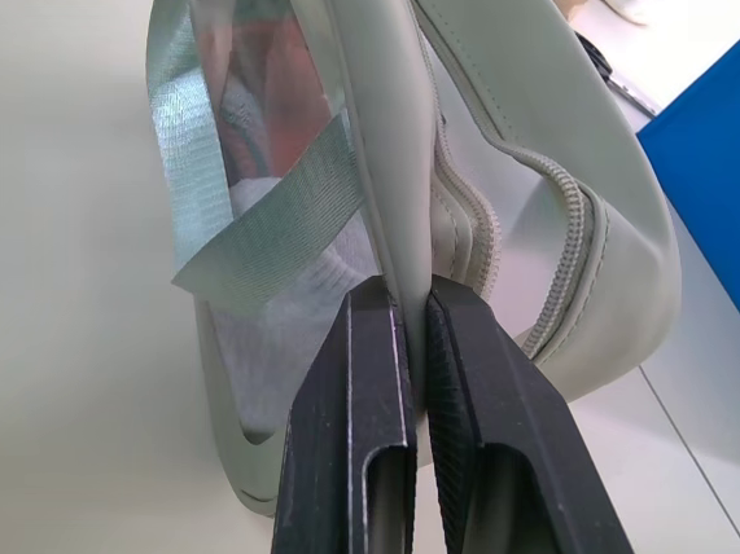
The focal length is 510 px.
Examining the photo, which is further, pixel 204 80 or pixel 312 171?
pixel 204 80

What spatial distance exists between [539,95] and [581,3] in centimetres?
52.8

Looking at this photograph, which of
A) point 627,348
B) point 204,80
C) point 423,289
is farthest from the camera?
point 204,80

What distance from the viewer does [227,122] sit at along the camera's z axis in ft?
0.590

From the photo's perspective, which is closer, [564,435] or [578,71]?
[564,435]

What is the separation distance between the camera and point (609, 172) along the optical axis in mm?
119

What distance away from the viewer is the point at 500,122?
0.125 m

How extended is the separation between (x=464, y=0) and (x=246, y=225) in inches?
3.26

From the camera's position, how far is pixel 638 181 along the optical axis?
0.118 meters

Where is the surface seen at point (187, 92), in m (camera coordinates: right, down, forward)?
(-0.066, -0.067, 0.180)

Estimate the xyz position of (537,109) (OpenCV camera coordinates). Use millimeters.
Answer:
(41, -42, 127)

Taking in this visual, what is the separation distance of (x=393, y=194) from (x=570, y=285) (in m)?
0.039

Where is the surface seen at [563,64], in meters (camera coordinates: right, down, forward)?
(0.049, -0.054, 0.130)

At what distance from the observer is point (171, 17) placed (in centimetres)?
18.0

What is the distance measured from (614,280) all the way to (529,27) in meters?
0.073

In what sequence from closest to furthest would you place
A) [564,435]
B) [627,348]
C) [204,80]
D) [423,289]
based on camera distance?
1. [564,435]
2. [423,289]
3. [627,348]
4. [204,80]

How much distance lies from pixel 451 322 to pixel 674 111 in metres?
0.451

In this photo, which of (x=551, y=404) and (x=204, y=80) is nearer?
(x=551, y=404)

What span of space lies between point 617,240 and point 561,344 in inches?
0.92

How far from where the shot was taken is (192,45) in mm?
178

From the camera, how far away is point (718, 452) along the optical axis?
0.304m

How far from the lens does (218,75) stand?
180 mm

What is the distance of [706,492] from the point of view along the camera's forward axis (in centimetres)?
28.4
